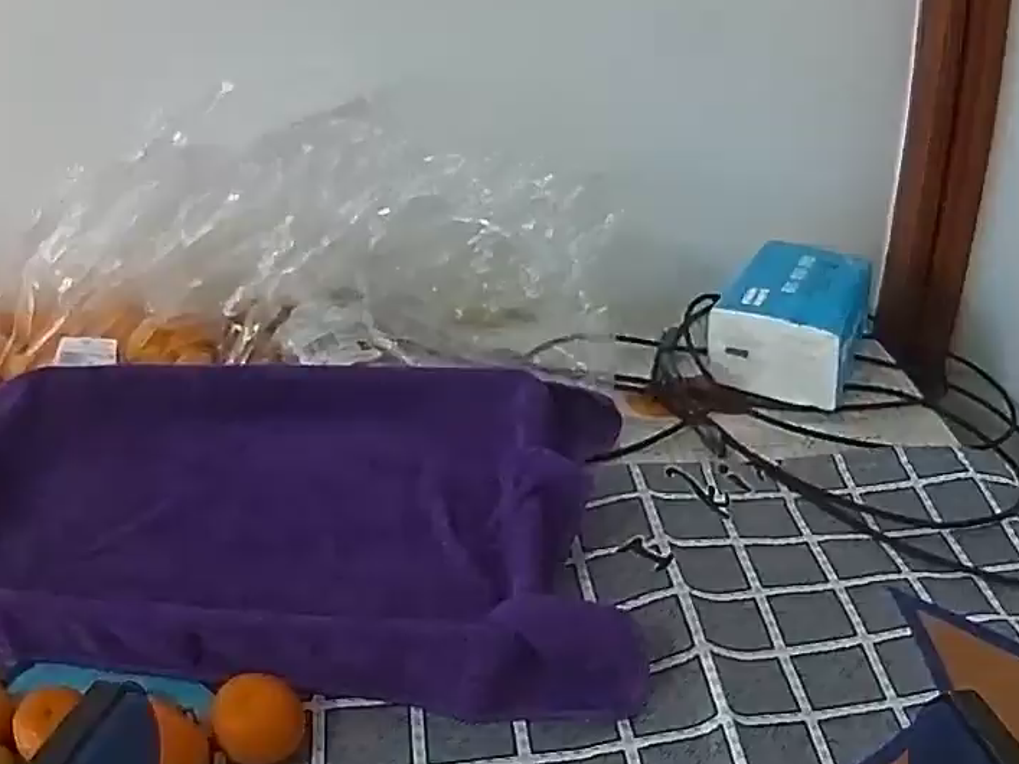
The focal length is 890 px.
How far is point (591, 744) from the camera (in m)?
0.347
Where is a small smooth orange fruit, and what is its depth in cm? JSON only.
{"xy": [255, 715], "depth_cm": 32.9}
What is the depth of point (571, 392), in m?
0.522
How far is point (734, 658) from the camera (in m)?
0.379
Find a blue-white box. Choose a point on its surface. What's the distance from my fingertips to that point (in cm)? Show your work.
Where the fingertips would meet: at (540, 683), depth ≈ 12.9 cm
Blue-white box: at (791, 319), depth ≈ 53.6 cm
Forward = object depth − fingertip depth = 53.6 − 12.9 = 40.7 cm
Right of the fingertips ≈ 16.0 cm
Down from the fingertips ≈ -11.1 cm
Distance = √(forward² + right² + down²) = √(40.7² + 16.0² + (-11.1)²) = 45.1 cm
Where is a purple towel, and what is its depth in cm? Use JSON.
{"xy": [368, 534], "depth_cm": 44.8}
